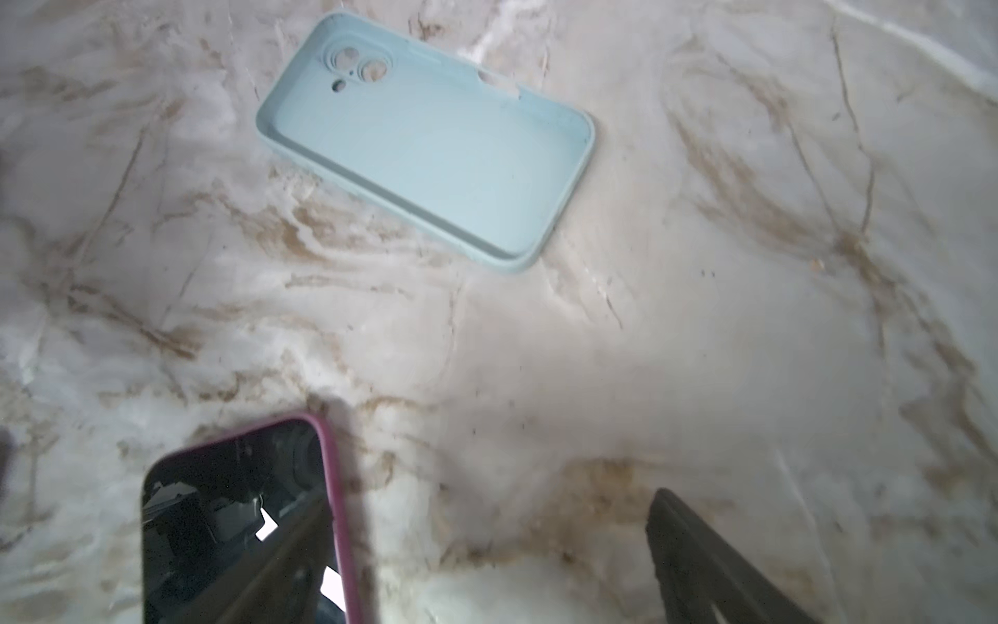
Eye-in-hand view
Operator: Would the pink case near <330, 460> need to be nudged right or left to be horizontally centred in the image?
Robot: Right.
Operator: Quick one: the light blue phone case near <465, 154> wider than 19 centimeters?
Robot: Nope.
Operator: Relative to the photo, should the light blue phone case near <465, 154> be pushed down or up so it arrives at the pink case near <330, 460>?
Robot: Down.
